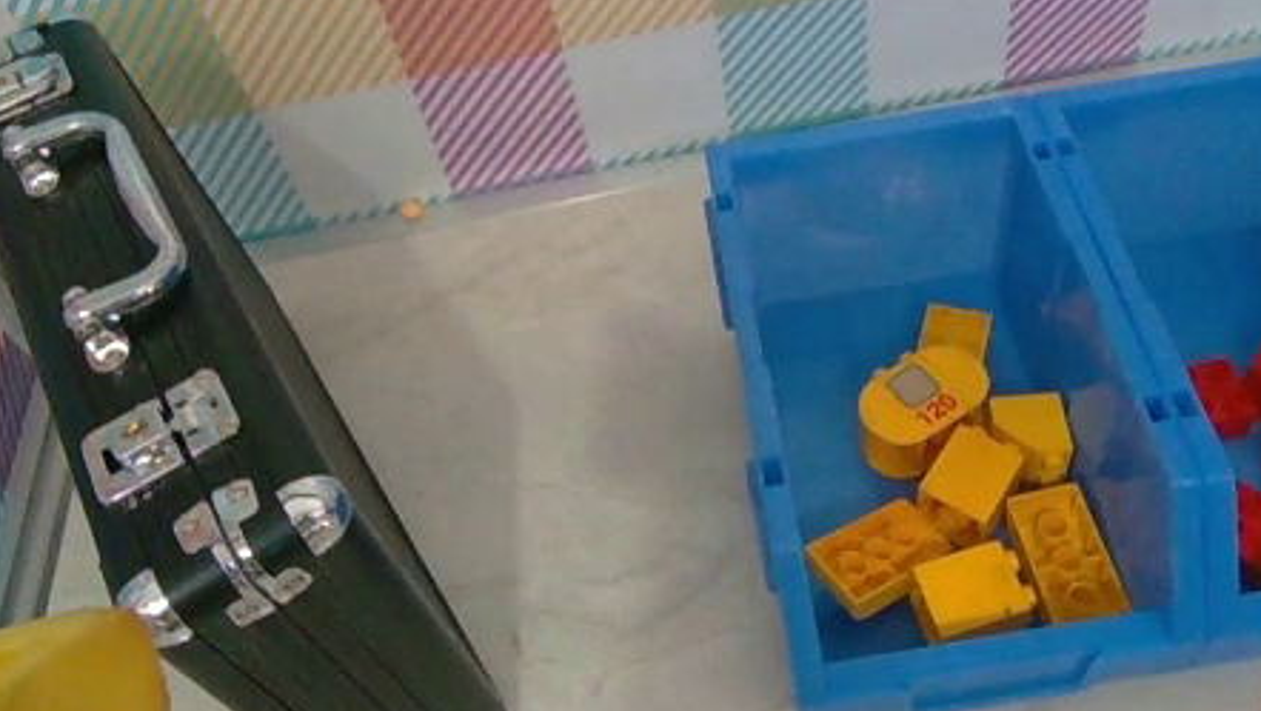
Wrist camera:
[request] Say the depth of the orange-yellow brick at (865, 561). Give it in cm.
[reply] 47.1 cm
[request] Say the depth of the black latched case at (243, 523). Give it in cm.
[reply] 29.9 cm
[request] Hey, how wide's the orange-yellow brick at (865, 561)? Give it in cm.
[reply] 3.6 cm
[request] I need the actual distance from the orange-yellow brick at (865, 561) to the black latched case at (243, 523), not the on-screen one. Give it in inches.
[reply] 10.4 in
